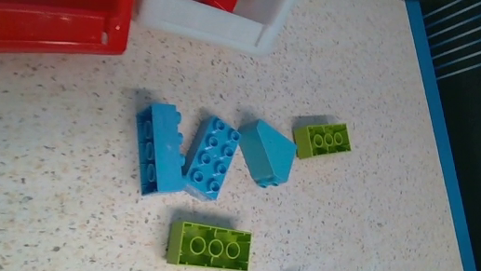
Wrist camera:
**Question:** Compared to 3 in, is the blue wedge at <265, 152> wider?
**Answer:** no

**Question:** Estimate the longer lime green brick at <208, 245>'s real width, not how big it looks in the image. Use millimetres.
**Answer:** 31 mm

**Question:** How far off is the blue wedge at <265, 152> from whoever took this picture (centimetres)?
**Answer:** 31.1 cm

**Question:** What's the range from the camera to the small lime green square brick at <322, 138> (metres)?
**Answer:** 0.375 m

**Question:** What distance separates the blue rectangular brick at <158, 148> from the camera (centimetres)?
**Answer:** 25.2 cm

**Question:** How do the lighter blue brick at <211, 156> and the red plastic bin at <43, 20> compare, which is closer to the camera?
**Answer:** the red plastic bin

